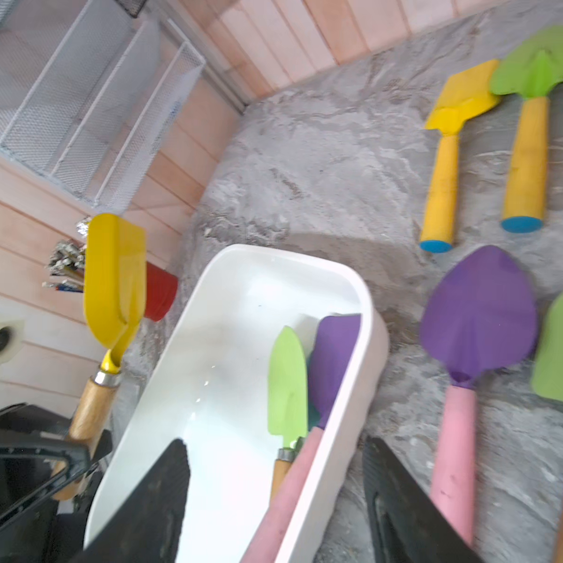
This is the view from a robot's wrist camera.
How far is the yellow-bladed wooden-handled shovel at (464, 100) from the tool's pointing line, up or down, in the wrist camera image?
up 3.7 inches
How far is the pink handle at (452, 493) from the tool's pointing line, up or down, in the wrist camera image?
down 4.1 inches
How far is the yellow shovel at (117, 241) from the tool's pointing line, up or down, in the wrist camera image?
up 0.5 inches
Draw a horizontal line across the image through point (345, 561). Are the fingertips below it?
no
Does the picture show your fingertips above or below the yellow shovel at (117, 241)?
below
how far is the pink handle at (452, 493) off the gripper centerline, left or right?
right 4.1 inches
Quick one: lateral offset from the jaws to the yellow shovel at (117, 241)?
left 4.4 inches
